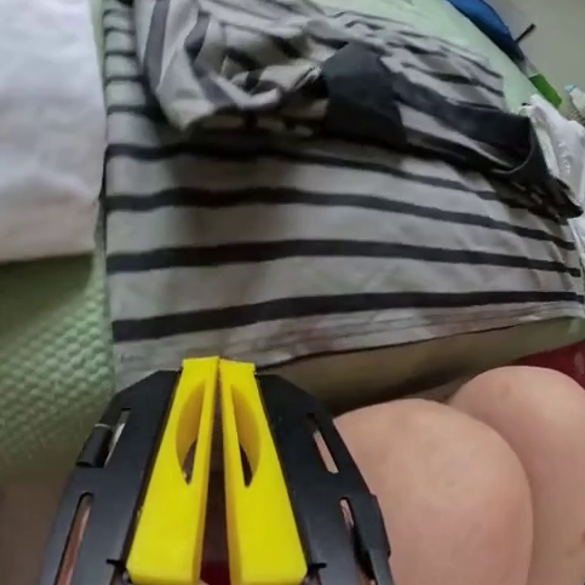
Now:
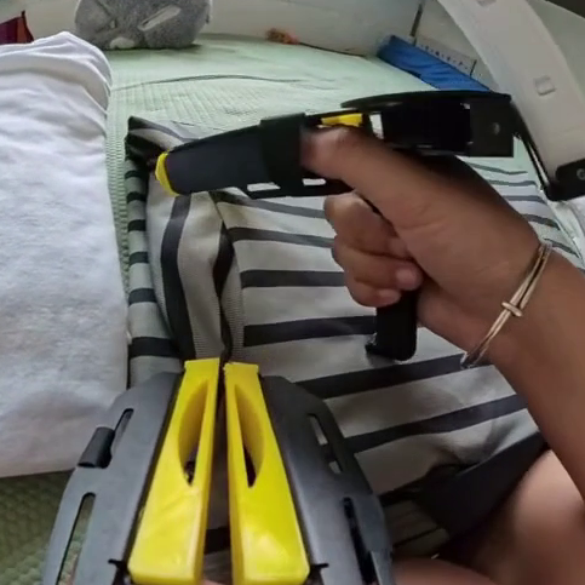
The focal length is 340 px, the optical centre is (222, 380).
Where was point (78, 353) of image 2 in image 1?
[59, 146]
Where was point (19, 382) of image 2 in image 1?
[1, 169]
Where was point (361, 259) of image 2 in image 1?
moved
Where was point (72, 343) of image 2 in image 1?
[53, 137]
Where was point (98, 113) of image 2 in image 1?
out of view
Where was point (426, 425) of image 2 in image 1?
[378, 245]
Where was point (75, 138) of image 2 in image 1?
out of view
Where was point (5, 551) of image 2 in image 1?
out of view
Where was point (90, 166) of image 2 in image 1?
out of view
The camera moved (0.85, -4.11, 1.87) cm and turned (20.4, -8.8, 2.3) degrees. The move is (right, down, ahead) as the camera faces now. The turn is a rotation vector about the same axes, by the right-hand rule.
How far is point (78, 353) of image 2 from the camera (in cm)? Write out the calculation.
In image 1: (59, 146)
Lens distortion: too large to triangulate
Depth by eye ~ 14.4 cm
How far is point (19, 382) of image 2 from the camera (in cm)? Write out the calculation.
In image 1: (1, 169)
Lens distortion: too large to triangulate
Depth by eye ~ 13.0 cm
